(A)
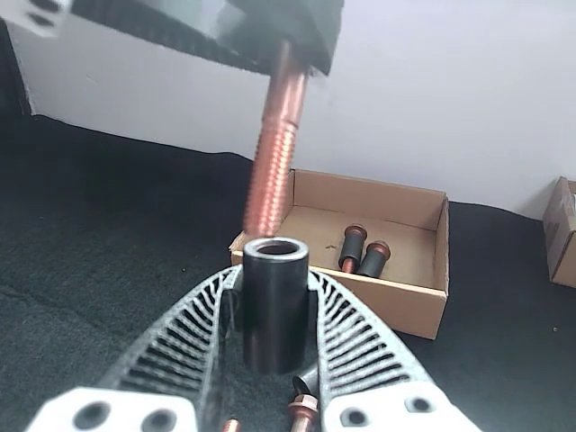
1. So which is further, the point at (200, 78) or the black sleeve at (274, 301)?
point at (200, 78)
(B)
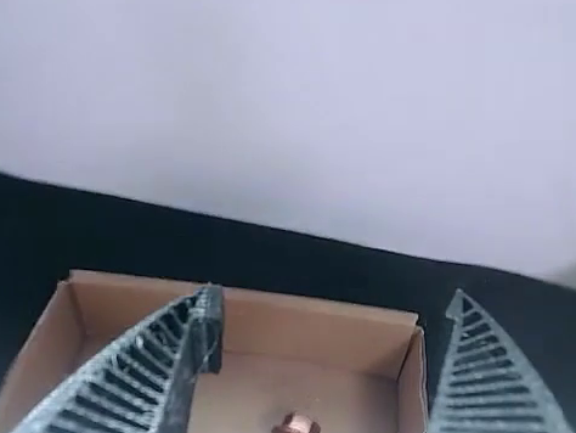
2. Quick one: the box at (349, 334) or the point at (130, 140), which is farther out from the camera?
point at (130, 140)
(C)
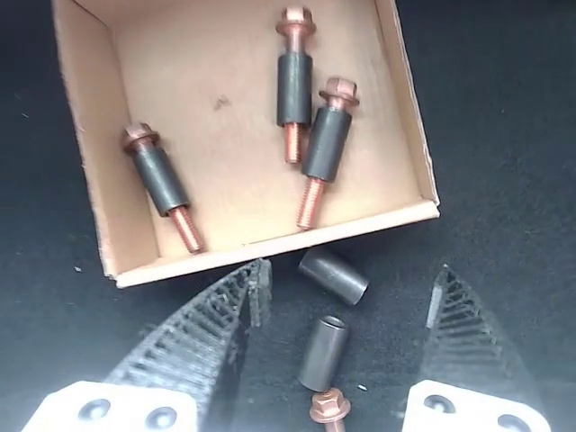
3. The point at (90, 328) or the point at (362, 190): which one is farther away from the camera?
point at (90, 328)
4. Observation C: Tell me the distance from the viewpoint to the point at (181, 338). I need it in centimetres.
9.6
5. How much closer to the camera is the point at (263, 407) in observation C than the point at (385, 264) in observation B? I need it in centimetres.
7.4
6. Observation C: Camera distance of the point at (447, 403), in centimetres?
7.9
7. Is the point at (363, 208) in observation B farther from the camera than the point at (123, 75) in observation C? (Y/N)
Y
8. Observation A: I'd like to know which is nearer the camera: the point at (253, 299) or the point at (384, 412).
point at (384, 412)
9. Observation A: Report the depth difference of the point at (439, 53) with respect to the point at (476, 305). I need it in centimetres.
8.4
